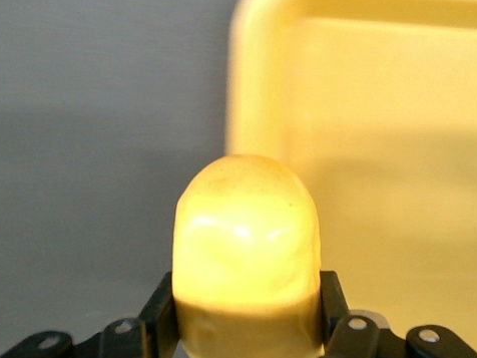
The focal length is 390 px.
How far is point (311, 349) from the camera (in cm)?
13.1
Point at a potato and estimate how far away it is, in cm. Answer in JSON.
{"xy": [246, 247], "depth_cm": 11.9}
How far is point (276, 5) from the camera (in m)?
0.19
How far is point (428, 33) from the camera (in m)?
0.21
